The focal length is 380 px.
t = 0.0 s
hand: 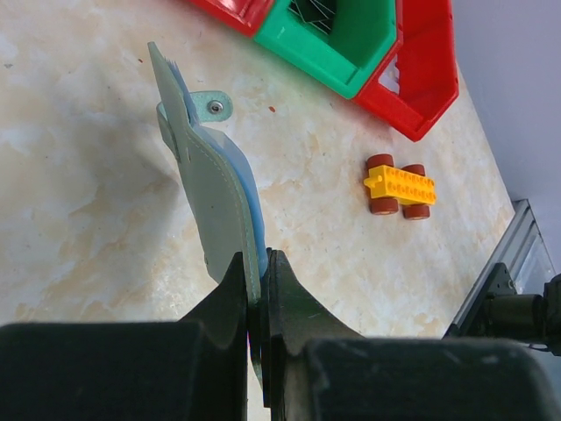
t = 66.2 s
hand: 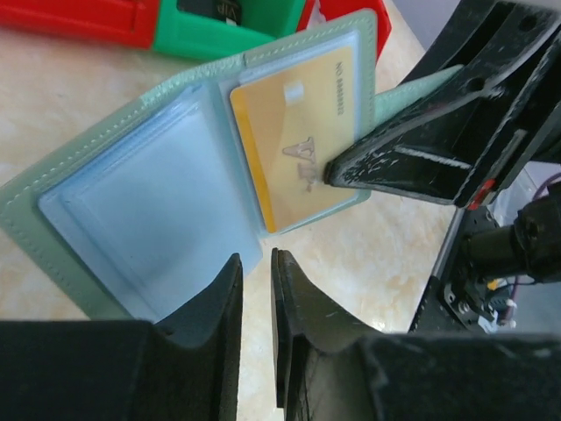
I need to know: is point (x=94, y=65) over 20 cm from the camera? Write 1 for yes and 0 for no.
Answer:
1
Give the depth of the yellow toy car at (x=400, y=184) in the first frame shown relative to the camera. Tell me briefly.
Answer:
About 40.8 cm from the camera.
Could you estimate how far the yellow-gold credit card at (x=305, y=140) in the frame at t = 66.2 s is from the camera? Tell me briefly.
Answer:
17.3 cm from the camera.
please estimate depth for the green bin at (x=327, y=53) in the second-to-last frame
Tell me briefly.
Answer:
I'd say 33.2 cm.
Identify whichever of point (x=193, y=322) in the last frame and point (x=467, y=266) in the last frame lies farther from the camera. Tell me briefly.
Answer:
Point (x=467, y=266) in the last frame is the more distant one.
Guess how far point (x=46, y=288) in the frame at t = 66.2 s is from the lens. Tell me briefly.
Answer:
It's roughly 21.4 cm from the lens.
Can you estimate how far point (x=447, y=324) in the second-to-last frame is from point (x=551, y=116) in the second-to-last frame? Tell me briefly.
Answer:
It comes to 43.4 cm.
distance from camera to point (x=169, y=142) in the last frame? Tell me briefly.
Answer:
Point (x=169, y=142) in the last frame sits about 13.0 cm away.
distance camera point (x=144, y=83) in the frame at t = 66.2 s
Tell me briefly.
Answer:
Roughly 28.9 cm.
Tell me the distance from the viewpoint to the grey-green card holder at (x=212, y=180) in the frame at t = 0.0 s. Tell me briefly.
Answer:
I'd say 14.4 cm.
